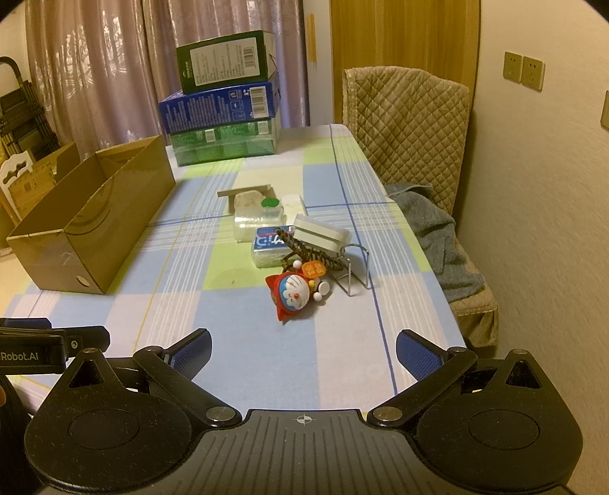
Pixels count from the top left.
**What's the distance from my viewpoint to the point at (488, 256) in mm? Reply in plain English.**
The point at (488, 256) sits 834 mm from the camera.

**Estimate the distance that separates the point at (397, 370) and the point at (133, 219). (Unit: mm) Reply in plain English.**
Between the point at (397, 370) and the point at (133, 219), the distance is 479 mm.

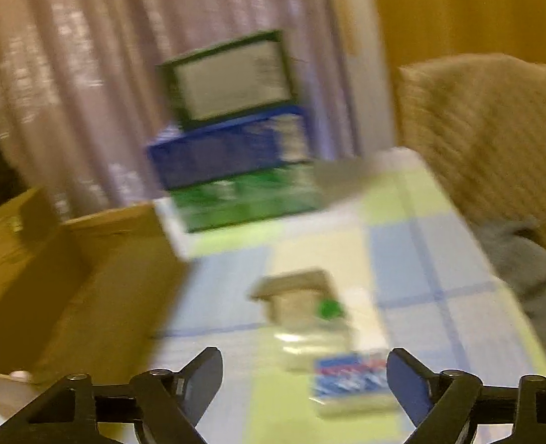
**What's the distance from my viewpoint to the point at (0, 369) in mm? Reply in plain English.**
The point at (0, 369) sits 404 mm from the camera.

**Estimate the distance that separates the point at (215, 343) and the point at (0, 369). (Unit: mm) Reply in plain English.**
Between the point at (215, 343) and the point at (0, 369), the distance is 337 mm.

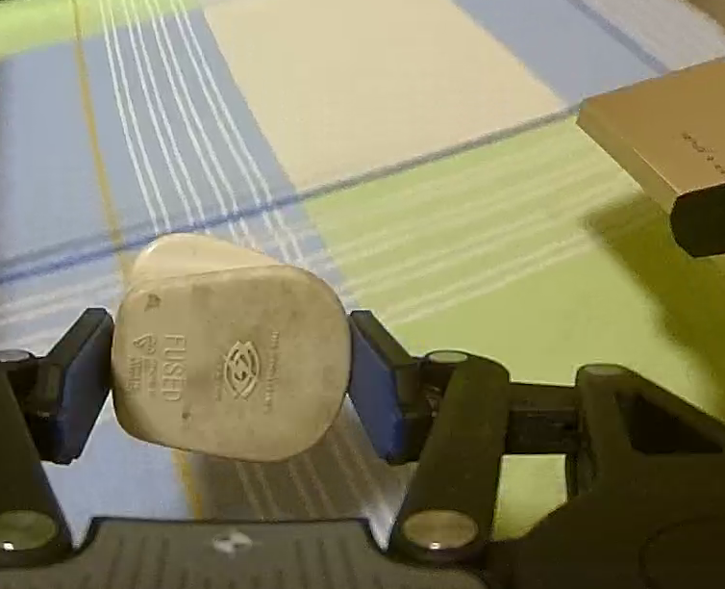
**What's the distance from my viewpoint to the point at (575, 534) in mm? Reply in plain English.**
The point at (575, 534) sits 66 mm from the camera.

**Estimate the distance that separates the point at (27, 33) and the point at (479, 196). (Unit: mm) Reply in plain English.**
Between the point at (27, 33) and the point at (479, 196), the distance is 283 mm.

